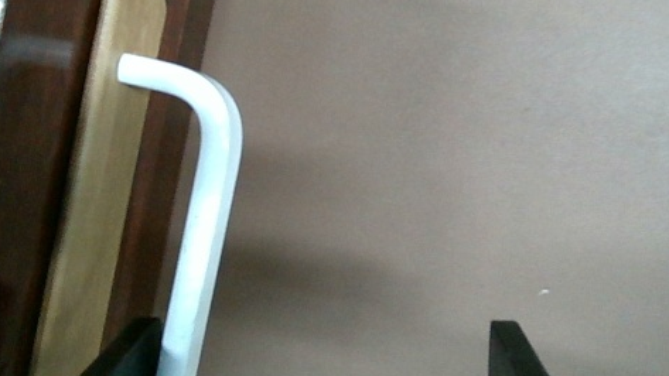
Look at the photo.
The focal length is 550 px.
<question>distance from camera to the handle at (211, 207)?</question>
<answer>5.3 inches, roughly.</answer>
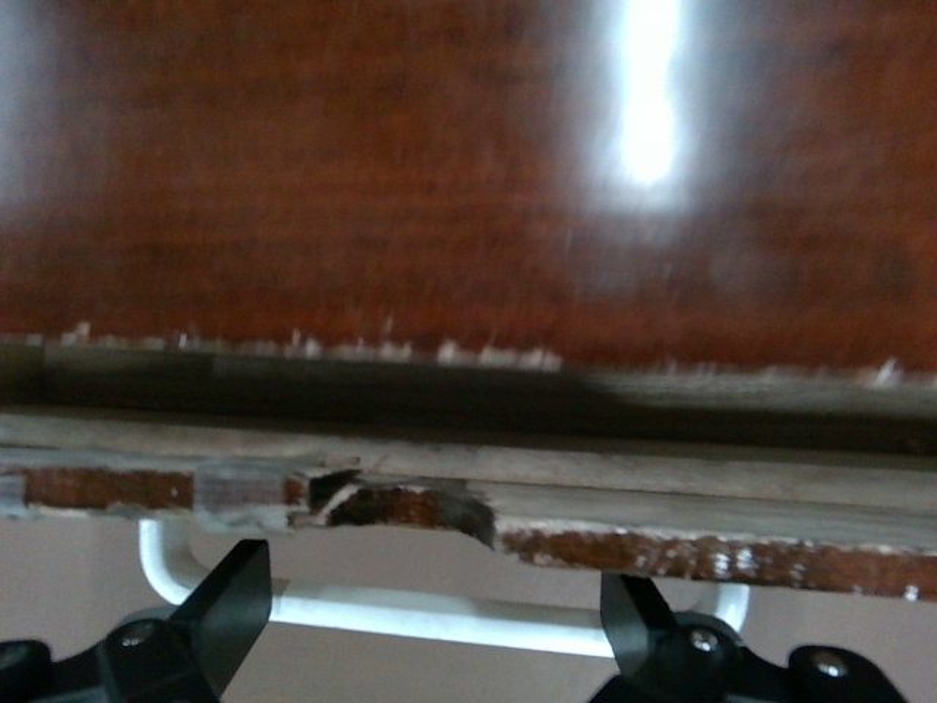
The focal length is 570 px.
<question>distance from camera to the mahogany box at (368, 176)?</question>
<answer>3.9 inches, roughly.</answer>
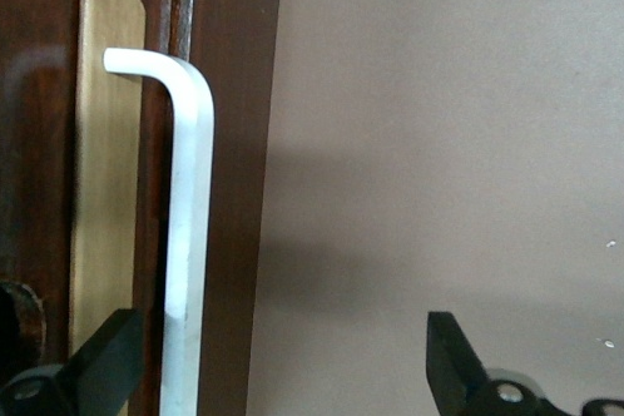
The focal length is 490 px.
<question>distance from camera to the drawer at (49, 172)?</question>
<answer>5.2 inches, roughly.</answer>
